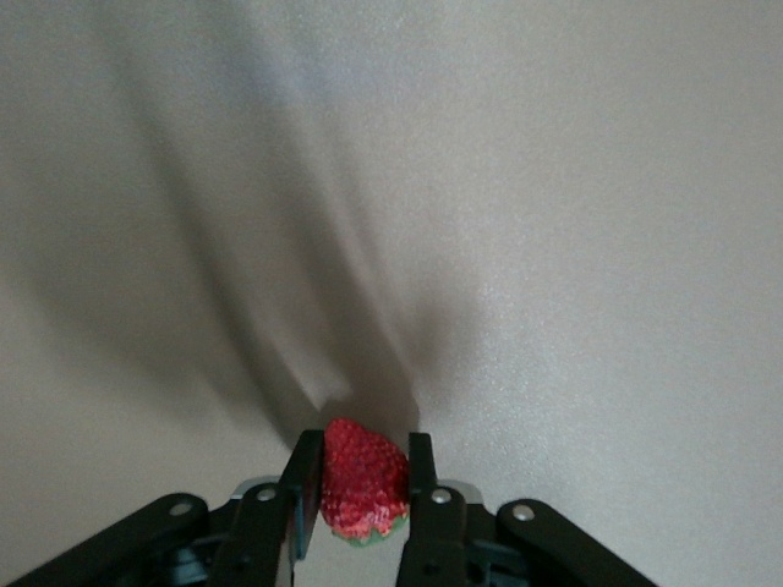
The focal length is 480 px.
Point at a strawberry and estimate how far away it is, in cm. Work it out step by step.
Position in the image: (363, 481)
Endpoints: (364, 428), (364, 541)
Span in pixels = 541 - 428 = 113 px
Physical span ≈ 3.2 cm
Depth = focal length × physical span / span in pixels = 480 × 3.2 / 113 = 13.6 cm
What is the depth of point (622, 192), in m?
0.140
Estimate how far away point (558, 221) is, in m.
0.142
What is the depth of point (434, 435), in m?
0.159
